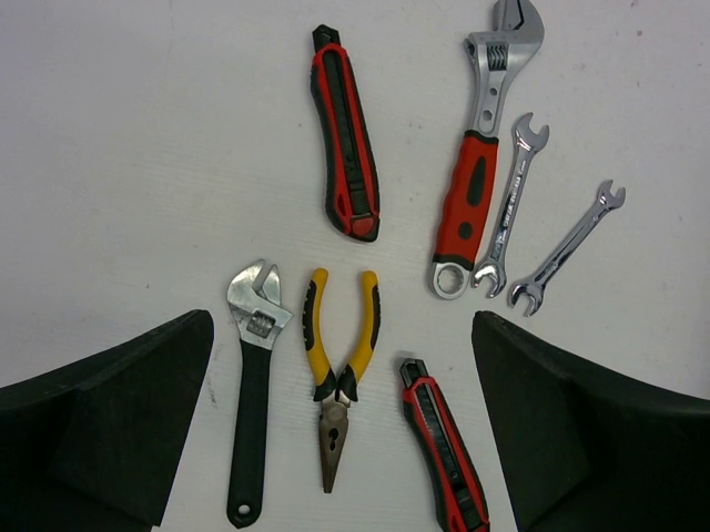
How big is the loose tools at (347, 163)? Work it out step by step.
Actual size ~ 15.5 cm
Edges: (331, 29), (357, 240)
Size in pixels = sqrt((357 - 331)**2 + (240 - 29)**2) = 213 px
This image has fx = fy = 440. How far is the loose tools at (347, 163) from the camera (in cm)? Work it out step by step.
Depth = focal length * actual size / size in pixels = 440 * 15.5 / 213 = 32.0 cm
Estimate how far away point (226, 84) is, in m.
0.311
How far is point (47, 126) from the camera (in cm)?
28.6
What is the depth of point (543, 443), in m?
0.093
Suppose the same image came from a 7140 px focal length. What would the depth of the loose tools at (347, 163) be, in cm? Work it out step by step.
Depth = focal length * actual size / size in pixels = 7140 * 15.5 / 213 = 519.6 cm
